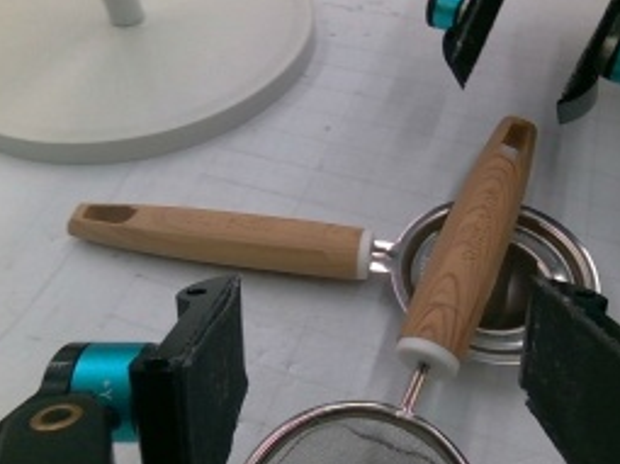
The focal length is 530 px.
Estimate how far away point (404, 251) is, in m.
0.197
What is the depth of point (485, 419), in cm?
17.5
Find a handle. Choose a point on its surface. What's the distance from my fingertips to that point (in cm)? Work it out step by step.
Where the fingertips would meet: pixel (378, 324), depth ≈ 11.4 cm
Handle: pixel (288, 246), depth ≈ 19.2 cm
Forward = object depth − fingertip depth = 19.2 − 11.4 = 7.8 cm
Right of the fingertips ≈ -2.6 cm
Down from the fingertips ≈ -2.3 cm
Distance = √(forward² + right² + down²) = √(7.8² + (-2.6)² + (-2.3)²) = 8.5 cm
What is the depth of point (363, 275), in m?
0.195
